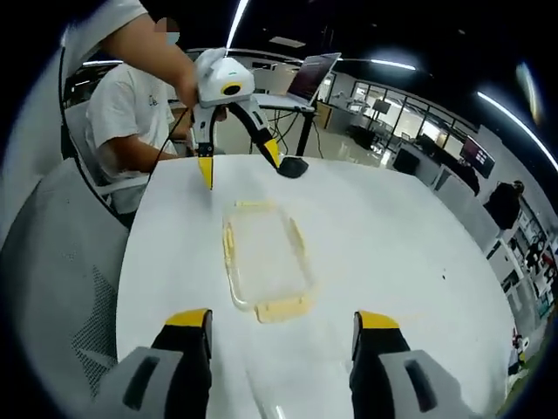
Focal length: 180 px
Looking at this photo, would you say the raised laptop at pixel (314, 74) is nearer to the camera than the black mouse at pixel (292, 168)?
no
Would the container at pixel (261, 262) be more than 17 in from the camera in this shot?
no
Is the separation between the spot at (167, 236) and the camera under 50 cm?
yes
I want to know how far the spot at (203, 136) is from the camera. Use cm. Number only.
23.1
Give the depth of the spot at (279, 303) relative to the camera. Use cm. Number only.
20.6
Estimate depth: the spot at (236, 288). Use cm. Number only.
20.9
